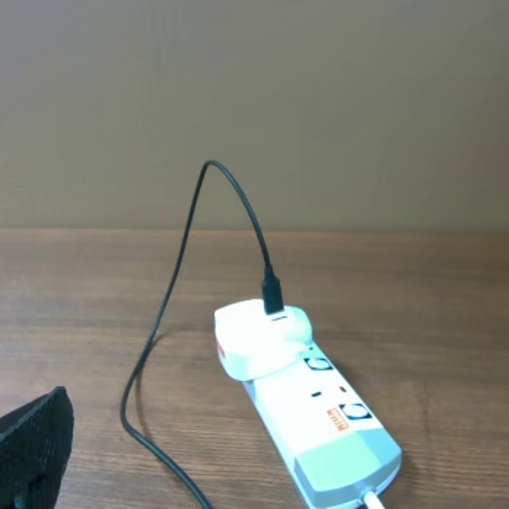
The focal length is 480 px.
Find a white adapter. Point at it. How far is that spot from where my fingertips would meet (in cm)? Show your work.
Where the fingertips would meet: pixel (299, 419), depth ≈ 9.5 cm
White adapter: pixel (339, 449), depth ≈ 28.5 cm
Forward = object depth − fingertip depth = 28.5 − 9.5 = 19.0 cm
Right of the fingertips ≈ 2.4 cm
Down from the fingertips ≈ 8.9 cm
Total distance = √(forward² + right² + down²) = √(19.0² + 2.4² + 8.9²) = 21.1 cm
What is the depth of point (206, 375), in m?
0.385
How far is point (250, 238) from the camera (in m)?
0.627
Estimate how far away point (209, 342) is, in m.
0.426
